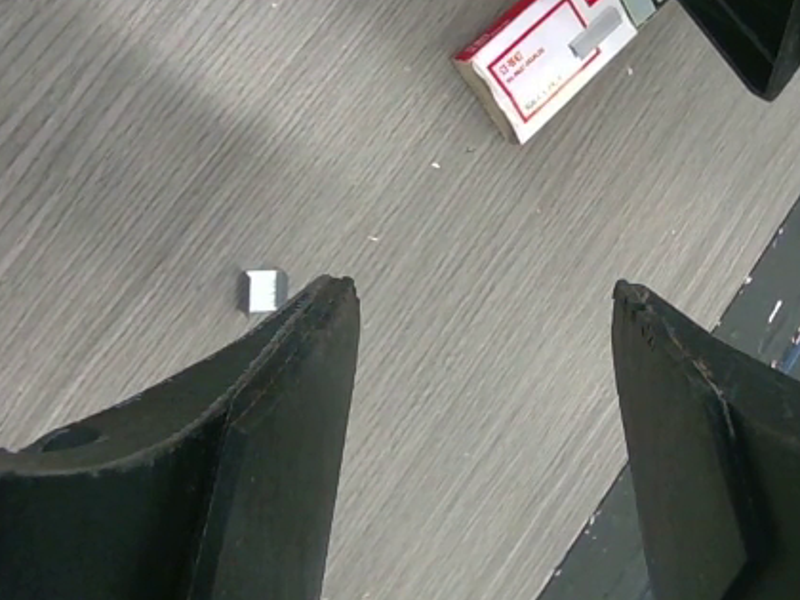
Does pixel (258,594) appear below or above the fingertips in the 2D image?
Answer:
Pixel (258,594) appears below the fingertips in the 2D image.
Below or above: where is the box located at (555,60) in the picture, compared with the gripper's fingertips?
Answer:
The box located at (555,60) appears above the gripper's fingertips in the picture.
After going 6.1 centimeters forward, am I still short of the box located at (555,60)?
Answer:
Yes
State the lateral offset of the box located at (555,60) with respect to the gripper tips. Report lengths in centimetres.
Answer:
Estimate: 2.5 centimeters right.
